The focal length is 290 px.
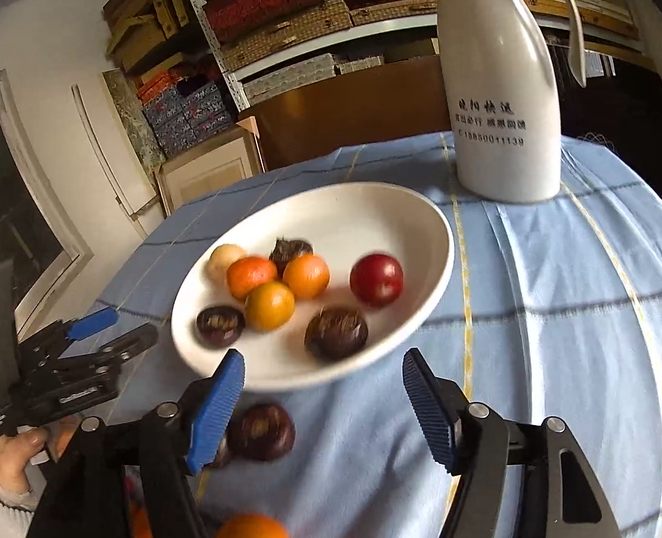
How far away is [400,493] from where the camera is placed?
11.2 centimetres

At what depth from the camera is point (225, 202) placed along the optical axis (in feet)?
1.768

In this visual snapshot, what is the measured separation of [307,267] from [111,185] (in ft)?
4.694

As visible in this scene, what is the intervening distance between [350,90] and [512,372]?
3.523ft

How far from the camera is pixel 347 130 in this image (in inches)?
40.32

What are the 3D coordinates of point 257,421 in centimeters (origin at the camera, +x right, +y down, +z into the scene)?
(-4.4, 9.1, 15.2)

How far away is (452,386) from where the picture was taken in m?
0.085

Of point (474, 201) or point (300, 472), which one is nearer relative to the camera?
point (300, 472)

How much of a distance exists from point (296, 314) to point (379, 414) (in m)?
0.108

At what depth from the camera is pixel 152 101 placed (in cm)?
113.3

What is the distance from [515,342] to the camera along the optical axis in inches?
6.14

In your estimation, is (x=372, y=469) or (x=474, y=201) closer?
(x=372, y=469)

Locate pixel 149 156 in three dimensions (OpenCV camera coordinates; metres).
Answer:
(-0.999, -0.634, 1.271)

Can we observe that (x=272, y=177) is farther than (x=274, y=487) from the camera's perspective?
Yes

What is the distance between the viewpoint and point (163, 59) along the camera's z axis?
1033mm

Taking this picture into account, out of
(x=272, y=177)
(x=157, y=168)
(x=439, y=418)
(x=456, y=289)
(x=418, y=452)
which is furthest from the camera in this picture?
(x=157, y=168)

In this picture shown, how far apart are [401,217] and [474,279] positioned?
0.100 metres

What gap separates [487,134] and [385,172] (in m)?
0.188

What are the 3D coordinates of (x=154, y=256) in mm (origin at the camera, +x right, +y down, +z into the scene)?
(-327, -25, 463)

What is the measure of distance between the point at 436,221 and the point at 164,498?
24.5 cm

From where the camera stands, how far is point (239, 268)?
235 mm

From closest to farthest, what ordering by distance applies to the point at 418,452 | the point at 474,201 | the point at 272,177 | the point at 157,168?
1. the point at 418,452
2. the point at 474,201
3. the point at 272,177
4. the point at 157,168

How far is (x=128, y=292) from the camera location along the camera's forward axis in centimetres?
39.4
